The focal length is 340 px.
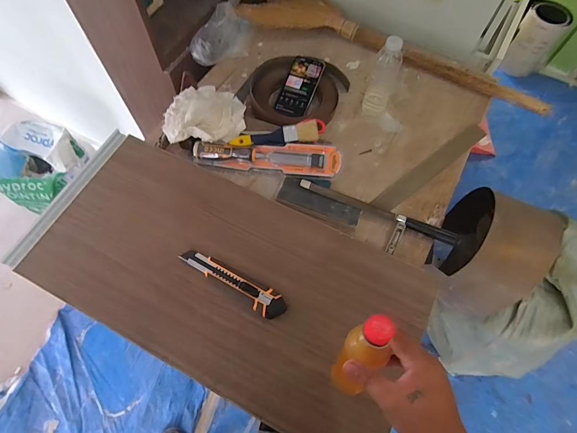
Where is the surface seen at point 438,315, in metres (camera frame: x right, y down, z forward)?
(0.489, 0.322, 1.107)

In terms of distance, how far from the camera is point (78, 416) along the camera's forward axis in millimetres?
1167

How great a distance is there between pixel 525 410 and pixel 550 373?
18.4 cm

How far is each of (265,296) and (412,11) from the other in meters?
0.827

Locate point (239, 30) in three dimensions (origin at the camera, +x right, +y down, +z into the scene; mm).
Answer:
(-131, -491, 896)

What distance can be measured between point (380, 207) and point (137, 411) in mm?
1109

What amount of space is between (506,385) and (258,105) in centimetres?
128.3

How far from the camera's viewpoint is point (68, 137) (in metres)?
1.113

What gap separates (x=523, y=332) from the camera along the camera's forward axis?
0.831m

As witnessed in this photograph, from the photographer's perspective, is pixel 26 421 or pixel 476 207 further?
pixel 26 421

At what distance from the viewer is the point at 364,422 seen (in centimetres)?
51.7

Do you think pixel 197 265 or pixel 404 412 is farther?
pixel 197 265

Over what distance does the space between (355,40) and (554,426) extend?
1453mm

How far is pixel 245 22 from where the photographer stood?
0.905 metres

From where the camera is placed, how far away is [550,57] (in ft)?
6.364

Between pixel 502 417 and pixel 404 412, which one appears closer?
pixel 404 412

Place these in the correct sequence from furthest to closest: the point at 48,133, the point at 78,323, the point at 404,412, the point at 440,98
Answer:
the point at 78,323 > the point at 48,133 > the point at 440,98 > the point at 404,412

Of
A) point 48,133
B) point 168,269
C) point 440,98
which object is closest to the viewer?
point 168,269

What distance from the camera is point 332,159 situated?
71.4 centimetres

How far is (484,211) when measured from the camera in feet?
3.122

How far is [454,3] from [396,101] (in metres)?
0.283

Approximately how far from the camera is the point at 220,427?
45.80 inches

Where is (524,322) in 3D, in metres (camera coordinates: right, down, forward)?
(0.578, 0.261, 0.833)
